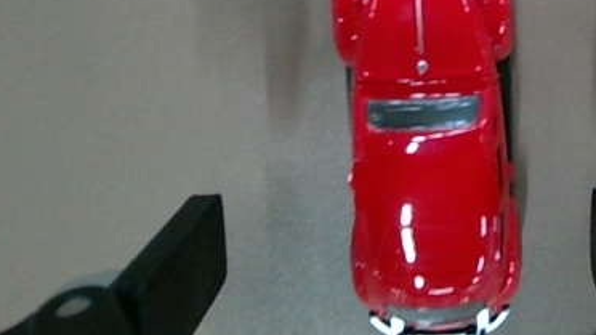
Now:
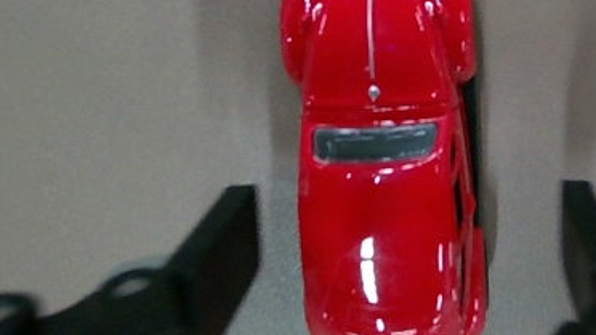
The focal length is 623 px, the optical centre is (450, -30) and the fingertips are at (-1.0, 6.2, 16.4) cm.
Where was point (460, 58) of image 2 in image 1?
[499, 37]
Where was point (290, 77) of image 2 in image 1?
[339, 54]
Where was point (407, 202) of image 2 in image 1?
[452, 168]
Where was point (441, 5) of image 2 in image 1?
out of view
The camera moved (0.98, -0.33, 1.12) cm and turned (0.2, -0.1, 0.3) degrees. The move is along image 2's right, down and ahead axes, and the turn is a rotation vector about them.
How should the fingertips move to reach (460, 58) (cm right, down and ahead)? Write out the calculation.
In image 1: (499, 37)
Lens distortion: small
With the camera's turn undone = (499, 37) rotated by (-0.2, 0.1, -0.3) degrees = (500, 39)
Disparity in x = 500 - 460 = 40 px
Pixels from centre = 500 - 450 = 50 px
Depth = (focal length × move right - pixels from centre × move ahead) / disparity = (623 × 0.98 - 50 × 1.12) / 40 = (610.54 - 56) / 40 = 554.54 / 40 = 13.9 cm
Right of the camera = (x - centre x) × depth / focal length = (460 - 450) × 13.9 / 623 = 0.2 cm
Down from the camera = (y - centre y) × depth / focal length = (58 - (-30)) × 13.9 / 623 = 2.0 cm
Offset = (right, down, depth) - fingertips = (0.2, 2.0, 13.9) - (-1.0, 6.2, 16.4) = (1.2, -4.2, -2.5) cm
Between the fingers? no
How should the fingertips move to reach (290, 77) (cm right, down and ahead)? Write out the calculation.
In image 1: (339, 54)
Lens distortion: small
With the camera's turn undone = (339, 54) rotated by (-0.2, 0.1, -0.3) degrees = (341, 57)
Disparity in x = 341 - 290 = 51 px
Pixels from centre = 341 - 450 = -109 px
Depth = (focal length × move right - pixels from centre × move ahead) / disparity = (623 × 0.98 - (-109) × 1.12) / 51 = (610.54 - (-122.08)) / 51 = 732.62 / 51 = 14.4 cm
Right of the camera = (x - centre x) × depth / focal length = (290 - 450) × 14.4 / 623 = -3.7 cm
Down from the camera = (y - centre y) × depth / focal length = (77 - (-30)) × 14.4 / 623 = 2.5 cm
Offset = (right, down, depth) - fingertips = (-3.7, 2.5, 14.4) - (-1.0, 6.2, 16.4) = (-2.7, -3.7, -2.0) cm
Between the fingers? no
